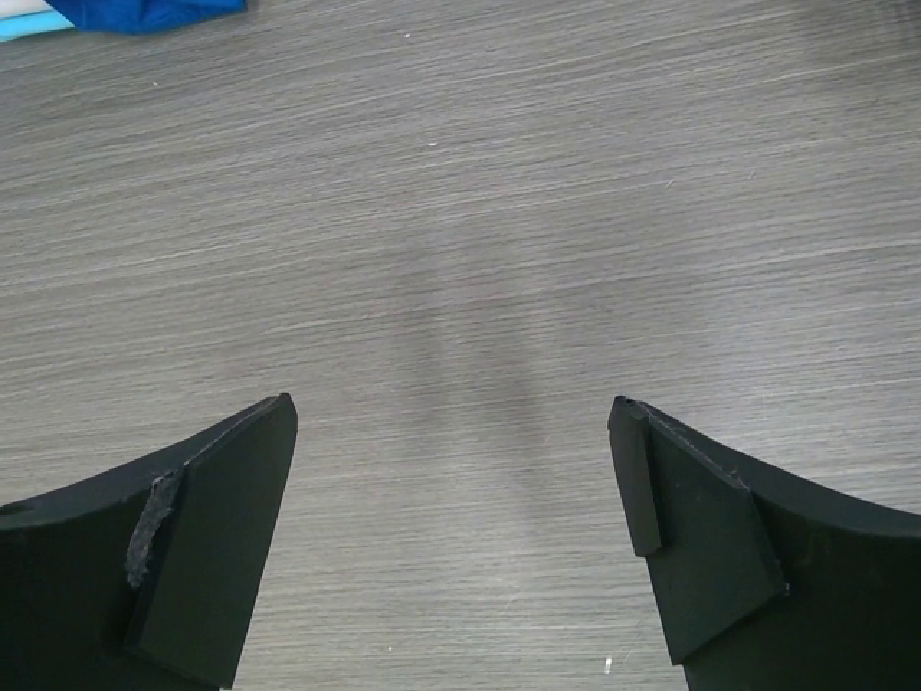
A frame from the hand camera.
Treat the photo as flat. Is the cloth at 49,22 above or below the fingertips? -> The cloth at 49,22 appears above the fingertips in the photo.
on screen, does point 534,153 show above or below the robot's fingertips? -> Point 534,153 appears above the robot's fingertips in the picture.
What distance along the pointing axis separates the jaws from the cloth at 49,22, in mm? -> Still 266 mm.
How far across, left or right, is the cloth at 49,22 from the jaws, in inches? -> I'd say 9.3 in to the left.
